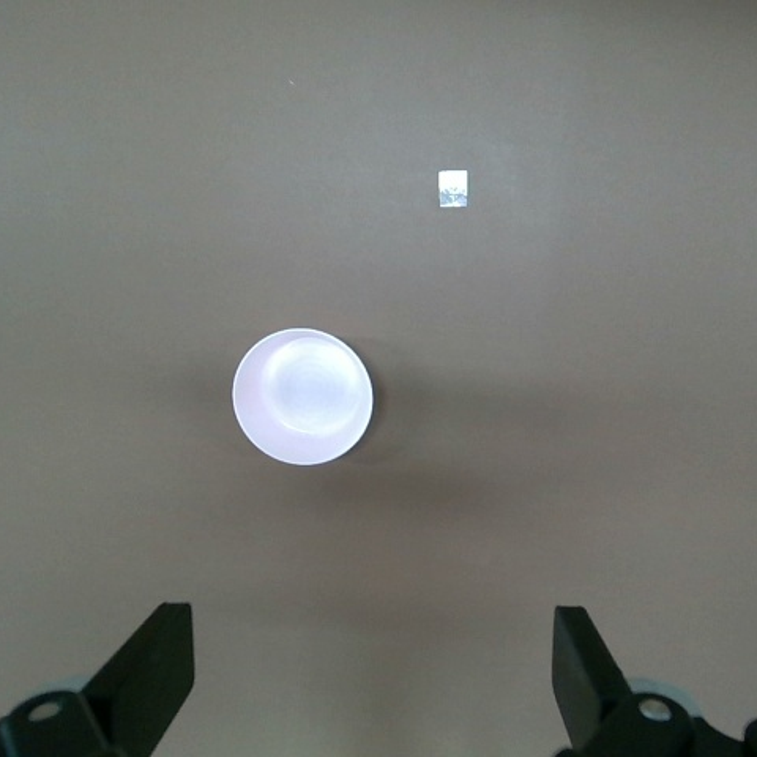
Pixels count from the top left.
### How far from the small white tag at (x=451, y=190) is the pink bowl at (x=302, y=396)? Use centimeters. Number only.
23.1

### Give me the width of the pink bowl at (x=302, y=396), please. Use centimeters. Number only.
12.8

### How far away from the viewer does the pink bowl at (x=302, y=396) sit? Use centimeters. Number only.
57.2

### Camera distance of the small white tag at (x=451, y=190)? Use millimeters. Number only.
533

